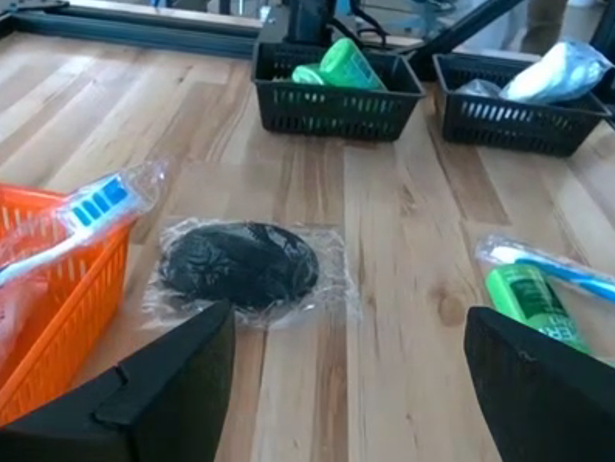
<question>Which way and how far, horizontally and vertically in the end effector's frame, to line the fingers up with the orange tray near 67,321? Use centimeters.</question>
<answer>left by 11.1 cm / down by 4.5 cm</answer>
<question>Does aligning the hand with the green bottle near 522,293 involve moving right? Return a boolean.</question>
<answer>true</answer>
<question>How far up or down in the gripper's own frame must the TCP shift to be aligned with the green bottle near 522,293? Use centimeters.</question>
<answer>down by 7.0 cm</answer>
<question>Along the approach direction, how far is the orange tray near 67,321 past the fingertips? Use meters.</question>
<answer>~0.091 m</answer>
